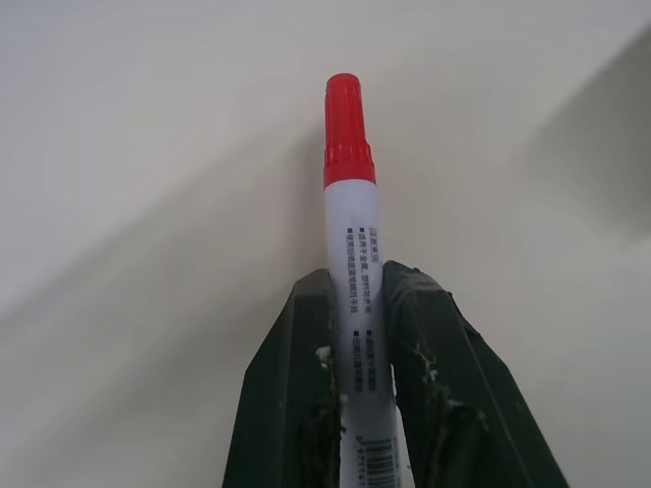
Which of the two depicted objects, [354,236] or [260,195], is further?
[260,195]

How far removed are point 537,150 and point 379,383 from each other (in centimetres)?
11.1

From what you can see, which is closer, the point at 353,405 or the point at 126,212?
the point at 353,405

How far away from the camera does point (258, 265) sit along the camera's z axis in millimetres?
131

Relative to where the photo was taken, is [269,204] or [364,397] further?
[269,204]

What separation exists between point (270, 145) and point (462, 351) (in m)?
0.103

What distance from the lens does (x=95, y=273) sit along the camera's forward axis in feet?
0.420

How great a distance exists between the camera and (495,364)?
0.064 metres

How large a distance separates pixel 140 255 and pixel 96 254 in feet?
0.047

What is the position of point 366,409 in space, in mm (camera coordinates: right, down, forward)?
(9, 34, 83)

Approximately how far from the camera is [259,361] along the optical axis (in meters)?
0.067

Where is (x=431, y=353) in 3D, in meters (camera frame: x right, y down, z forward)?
(0.017, 0.017, 0.064)

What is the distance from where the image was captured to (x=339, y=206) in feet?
0.316

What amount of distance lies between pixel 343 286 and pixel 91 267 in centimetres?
8.8

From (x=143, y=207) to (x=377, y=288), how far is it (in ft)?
0.289

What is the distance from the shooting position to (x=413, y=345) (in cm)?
6.8

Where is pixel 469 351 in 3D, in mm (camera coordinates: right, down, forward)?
(23, 17, 65)

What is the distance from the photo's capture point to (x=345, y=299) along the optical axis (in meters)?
0.088

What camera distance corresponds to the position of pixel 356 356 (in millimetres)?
85

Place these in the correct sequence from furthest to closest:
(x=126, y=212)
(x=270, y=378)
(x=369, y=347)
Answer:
(x=126, y=212)
(x=369, y=347)
(x=270, y=378)

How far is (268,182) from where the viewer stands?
140mm

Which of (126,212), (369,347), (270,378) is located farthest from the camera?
(126,212)

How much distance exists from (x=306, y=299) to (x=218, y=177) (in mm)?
77
